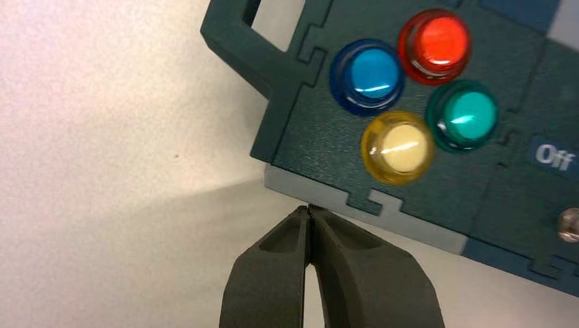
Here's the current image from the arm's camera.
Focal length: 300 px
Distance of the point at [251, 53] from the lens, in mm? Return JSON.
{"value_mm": 129}
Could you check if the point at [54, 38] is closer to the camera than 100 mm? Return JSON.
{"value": false}
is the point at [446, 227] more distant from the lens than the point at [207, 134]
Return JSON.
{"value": false}
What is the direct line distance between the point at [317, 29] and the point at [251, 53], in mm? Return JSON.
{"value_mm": 31}
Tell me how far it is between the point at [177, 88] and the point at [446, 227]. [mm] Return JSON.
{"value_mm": 184}
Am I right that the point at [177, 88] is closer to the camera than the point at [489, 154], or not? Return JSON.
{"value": false}
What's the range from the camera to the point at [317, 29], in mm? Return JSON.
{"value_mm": 129}
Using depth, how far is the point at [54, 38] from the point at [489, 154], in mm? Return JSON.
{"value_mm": 268}
